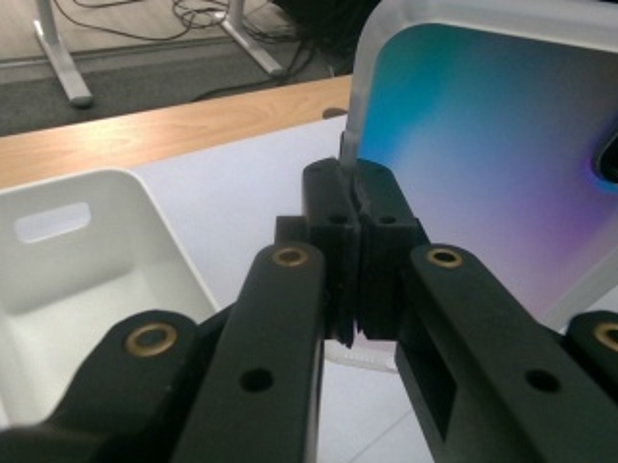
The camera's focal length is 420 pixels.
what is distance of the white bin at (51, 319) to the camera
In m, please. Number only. 0.275
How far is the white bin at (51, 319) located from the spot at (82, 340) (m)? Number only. 0.026
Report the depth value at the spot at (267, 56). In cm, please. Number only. 175.8
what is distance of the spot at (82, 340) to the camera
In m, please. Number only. 0.272
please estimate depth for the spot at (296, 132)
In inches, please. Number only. 18.5
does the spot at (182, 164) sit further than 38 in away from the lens No
